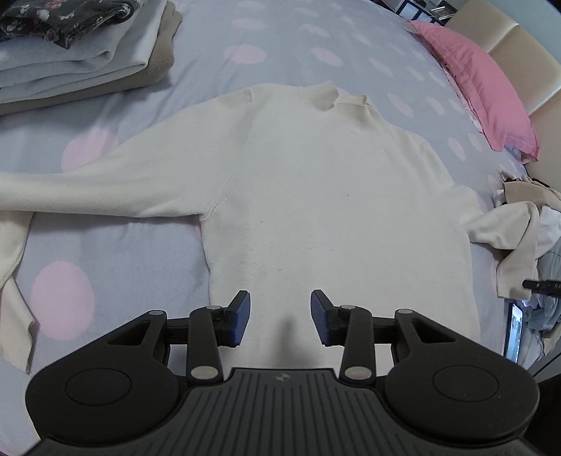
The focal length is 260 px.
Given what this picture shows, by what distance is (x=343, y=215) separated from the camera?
0.935 feet

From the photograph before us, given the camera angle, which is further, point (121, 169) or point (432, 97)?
point (432, 97)

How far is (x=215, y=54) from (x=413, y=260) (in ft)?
1.365

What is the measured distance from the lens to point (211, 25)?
37.0cm

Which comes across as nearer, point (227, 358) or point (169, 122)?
point (227, 358)

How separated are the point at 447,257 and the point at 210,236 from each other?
324 mm

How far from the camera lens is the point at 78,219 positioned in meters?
0.192

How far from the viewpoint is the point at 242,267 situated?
0.738 feet

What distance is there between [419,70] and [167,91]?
2.529 ft

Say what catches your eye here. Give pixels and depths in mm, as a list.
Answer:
- polka-dot bed sheet [115,253]: 197 mm
- pink pillow [480,83]: 655 mm
- cream long-sleeved sweater [316,195]: 283 mm

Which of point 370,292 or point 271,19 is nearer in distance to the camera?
point 370,292

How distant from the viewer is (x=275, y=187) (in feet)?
0.892

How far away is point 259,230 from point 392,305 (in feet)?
0.543

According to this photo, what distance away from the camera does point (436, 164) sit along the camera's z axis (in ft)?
1.322

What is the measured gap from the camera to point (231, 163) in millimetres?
266

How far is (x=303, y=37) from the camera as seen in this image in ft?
1.475

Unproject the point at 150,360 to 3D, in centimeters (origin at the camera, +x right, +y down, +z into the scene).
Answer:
(-3.7, 3.6, 6.1)

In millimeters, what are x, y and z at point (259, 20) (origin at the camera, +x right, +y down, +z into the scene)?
(-49, -468, 430)
